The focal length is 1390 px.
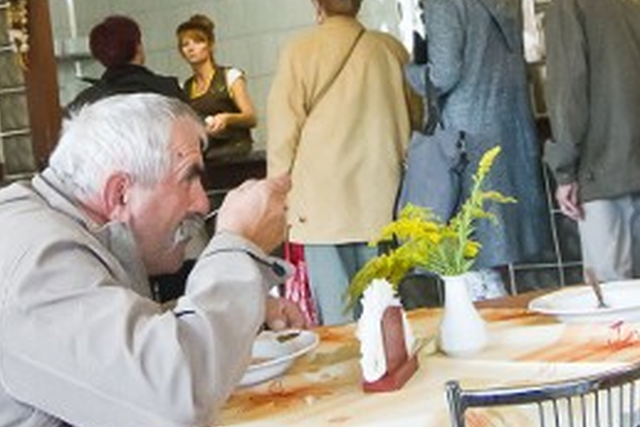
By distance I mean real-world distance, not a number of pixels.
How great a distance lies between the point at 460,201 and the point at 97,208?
2.67 m

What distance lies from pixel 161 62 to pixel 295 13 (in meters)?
1.24

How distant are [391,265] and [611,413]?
59 centimetres

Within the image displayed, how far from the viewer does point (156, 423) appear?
6.35ft

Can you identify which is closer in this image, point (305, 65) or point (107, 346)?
point (107, 346)

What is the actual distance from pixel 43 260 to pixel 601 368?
82 centimetres

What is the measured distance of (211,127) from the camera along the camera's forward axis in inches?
280

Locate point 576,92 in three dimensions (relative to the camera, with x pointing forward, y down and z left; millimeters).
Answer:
(4483, -394, -838)

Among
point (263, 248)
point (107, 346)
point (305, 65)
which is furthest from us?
point (305, 65)

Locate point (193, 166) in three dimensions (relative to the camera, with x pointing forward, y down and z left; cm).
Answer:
(230, -8, 20)

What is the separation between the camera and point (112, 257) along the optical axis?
6.97 ft

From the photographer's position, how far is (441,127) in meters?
4.79

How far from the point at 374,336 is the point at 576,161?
100 inches

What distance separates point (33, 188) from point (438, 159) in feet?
8.87

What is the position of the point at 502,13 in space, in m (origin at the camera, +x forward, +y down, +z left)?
(4.67, -0.68, -0.62)

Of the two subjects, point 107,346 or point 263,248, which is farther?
point 263,248

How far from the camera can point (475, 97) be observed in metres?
4.70

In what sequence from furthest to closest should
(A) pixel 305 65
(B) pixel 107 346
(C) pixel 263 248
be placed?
(A) pixel 305 65 → (C) pixel 263 248 → (B) pixel 107 346

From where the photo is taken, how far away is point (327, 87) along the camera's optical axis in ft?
16.8

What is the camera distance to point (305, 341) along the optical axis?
8.14 feet

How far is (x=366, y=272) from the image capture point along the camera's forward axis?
7.58 feet

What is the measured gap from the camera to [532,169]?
15.8 ft
